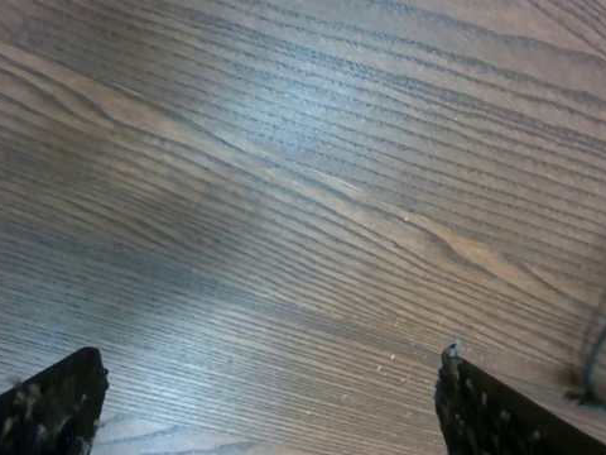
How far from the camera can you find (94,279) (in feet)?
0.639

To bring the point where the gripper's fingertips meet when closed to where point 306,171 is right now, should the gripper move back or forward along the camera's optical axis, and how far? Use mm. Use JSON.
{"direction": "forward", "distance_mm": 113}

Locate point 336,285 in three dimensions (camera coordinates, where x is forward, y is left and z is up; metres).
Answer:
(0.231, -0.018, -0.032)

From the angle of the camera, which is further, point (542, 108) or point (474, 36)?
point (542, 108)

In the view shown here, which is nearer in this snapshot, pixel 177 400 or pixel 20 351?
pixel 20 351

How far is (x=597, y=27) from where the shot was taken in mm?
230

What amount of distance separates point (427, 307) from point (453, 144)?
0.315 ft

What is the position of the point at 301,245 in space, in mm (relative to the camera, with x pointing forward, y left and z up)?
(219, 1, -10)

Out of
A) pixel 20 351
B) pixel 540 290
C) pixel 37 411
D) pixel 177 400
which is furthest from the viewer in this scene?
pixel 540 290

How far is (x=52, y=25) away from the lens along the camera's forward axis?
0.534ft

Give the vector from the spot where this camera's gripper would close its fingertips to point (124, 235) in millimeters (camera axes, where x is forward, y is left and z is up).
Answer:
(98, 79, 30)

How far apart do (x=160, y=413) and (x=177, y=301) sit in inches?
2.73

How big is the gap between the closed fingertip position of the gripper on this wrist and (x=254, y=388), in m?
0.154

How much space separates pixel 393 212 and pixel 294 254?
0.193 ft

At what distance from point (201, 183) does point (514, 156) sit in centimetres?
17.4

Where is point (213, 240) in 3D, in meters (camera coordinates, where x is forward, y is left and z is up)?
(0.205, 0.045, -0.007)

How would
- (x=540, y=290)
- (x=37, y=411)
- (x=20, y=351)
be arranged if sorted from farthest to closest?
(x=540, y=290), (x=20, y=351), (x=37, y=411)

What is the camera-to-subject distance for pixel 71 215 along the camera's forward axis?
0.604 feet

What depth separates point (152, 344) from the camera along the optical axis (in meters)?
0.212

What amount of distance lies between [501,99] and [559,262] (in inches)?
4.50

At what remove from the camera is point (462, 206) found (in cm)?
23.8

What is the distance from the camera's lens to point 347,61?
199 millimetres

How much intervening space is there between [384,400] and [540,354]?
11.5 centimetres

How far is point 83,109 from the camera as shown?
174 millimetres

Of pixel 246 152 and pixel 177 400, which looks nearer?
pixel 246 152

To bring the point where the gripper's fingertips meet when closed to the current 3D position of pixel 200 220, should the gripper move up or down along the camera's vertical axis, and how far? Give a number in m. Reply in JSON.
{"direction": "up", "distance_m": 0.037}

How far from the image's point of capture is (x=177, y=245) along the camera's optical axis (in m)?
0.201
